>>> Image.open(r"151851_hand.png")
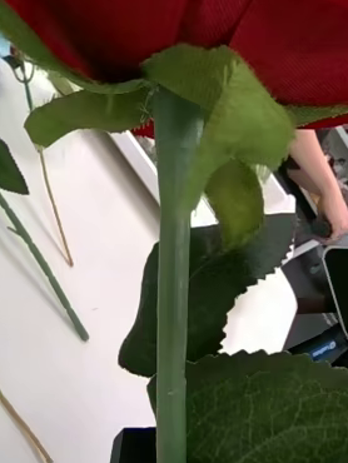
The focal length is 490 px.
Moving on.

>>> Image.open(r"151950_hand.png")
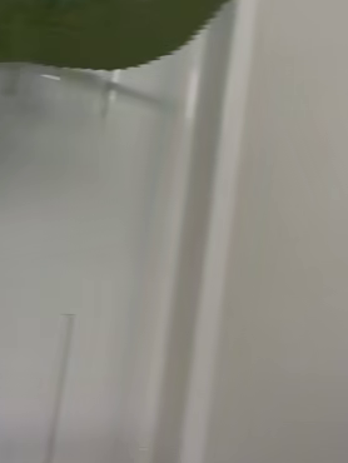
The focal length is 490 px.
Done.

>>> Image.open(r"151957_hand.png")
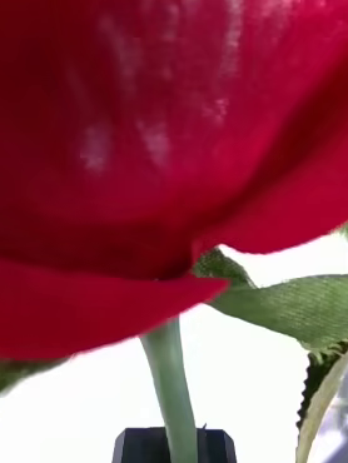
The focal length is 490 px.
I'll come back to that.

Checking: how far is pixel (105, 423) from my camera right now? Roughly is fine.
approx. 423 millimetres
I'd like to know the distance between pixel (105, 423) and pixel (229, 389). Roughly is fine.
approx. 156 millimetres
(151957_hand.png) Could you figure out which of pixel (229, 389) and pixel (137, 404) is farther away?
pixel (229, 389)
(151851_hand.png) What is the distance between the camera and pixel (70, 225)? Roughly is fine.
approx. 492 millimetres
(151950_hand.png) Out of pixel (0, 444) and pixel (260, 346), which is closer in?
pixel (0, 444)
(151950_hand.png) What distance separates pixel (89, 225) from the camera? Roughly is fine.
approx. 255 millimetres
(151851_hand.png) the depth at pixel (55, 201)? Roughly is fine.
approx. 492 millimetres
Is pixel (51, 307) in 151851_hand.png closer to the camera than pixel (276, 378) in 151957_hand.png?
yep
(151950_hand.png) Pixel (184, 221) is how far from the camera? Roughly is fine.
approx. 283 millimetres
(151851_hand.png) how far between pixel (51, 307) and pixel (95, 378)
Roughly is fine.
approx. 69 millimetres
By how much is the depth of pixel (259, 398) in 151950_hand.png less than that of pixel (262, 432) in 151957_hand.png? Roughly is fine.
257 millimetres
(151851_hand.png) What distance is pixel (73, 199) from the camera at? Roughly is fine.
approx. 519 millimetres
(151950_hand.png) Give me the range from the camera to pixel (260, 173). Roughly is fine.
approx. 306 millimetres
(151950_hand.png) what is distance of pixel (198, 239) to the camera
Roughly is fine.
approx. 288 millimetres
